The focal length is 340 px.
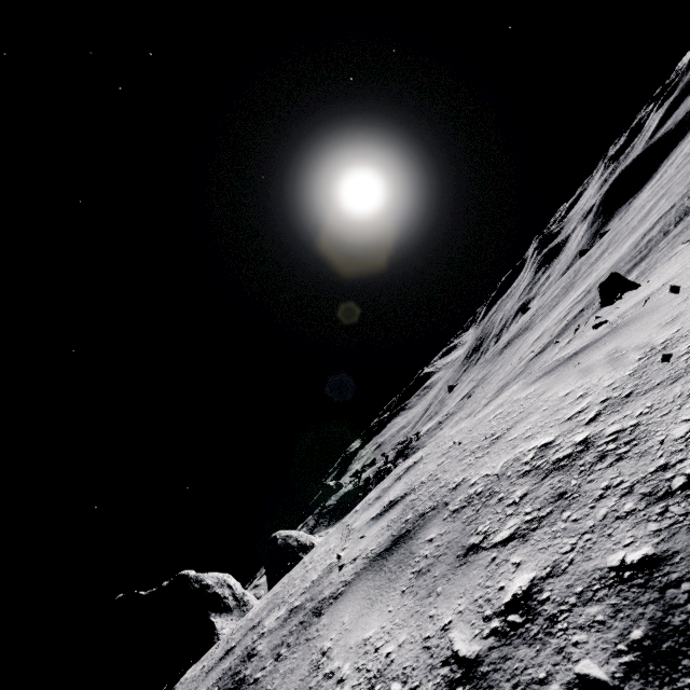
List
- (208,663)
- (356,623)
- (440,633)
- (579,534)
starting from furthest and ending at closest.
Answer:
(208,663)
(356,623)
(440,633)
(579,534)

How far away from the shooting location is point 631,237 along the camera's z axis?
1024 inches

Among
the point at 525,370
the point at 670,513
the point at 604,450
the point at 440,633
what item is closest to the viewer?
the point at 670,513

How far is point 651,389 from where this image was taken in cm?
163

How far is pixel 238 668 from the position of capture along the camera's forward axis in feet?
9.30

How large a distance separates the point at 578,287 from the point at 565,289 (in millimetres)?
6084

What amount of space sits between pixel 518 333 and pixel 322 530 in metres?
32.5

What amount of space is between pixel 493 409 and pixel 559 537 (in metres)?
2.99

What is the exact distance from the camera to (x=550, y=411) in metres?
2.43

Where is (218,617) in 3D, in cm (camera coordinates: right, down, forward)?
(-275, 590, 748)

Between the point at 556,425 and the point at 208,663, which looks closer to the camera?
the point at 556,425

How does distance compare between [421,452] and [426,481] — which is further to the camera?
[421,452]

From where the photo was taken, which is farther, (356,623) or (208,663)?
(208,663)

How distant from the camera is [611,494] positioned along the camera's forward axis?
118 centimetres

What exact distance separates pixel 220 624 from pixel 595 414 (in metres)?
8.80

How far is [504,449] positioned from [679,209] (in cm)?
2599

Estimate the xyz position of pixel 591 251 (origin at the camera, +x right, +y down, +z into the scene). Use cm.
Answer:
(2814, -1065, 3941)

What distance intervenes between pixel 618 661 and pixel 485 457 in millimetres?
1867

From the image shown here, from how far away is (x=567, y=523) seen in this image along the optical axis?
123 centimetres

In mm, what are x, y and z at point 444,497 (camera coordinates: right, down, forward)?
(718, 1099, 2484)

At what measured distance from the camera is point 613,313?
13680mm

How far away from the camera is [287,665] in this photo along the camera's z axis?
2107 millimetres

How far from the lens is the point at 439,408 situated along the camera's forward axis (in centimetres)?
5831
